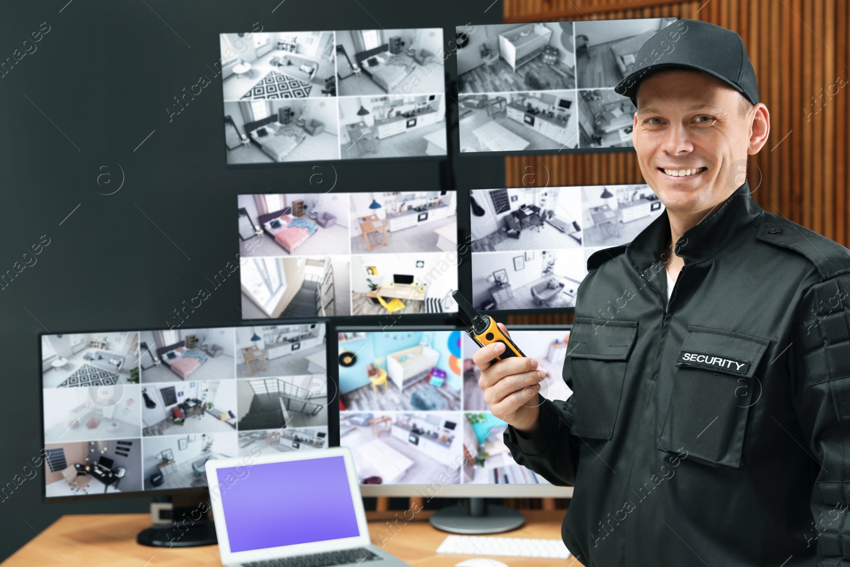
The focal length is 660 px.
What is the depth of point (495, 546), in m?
1.810
